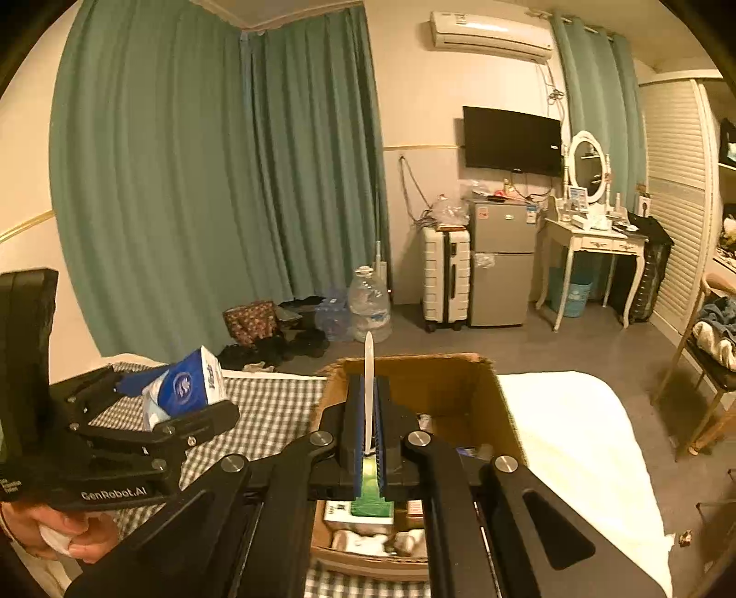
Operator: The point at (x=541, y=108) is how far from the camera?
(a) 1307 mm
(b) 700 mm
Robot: a
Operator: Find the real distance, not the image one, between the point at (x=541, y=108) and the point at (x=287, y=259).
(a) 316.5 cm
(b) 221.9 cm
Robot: b
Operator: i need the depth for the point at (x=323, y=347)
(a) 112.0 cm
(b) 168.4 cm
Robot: b
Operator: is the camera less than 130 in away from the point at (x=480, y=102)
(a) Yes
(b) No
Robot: a
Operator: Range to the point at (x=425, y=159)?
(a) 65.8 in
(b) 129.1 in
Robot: a
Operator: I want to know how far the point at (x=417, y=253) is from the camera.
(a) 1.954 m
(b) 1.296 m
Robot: a
